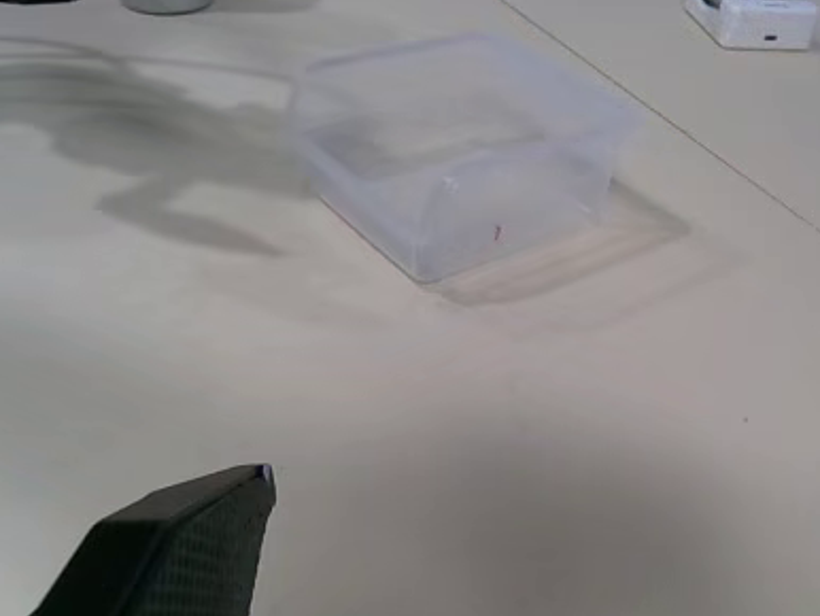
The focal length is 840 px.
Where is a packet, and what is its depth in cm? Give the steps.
Position in the image: (748, 7)
Edge pixels: (686, 7), (816, 14)
Apparent size = sqrt((816 - 686)^2 + (14 - 7)^2) = 130 px
Real size: about 7.7 cm
Depth = focal length * real size / apparent size = 840 * 7.7 / 130 = 49.8 cm
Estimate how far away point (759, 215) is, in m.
0.351
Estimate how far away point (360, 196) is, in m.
0.310
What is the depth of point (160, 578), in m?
0.069
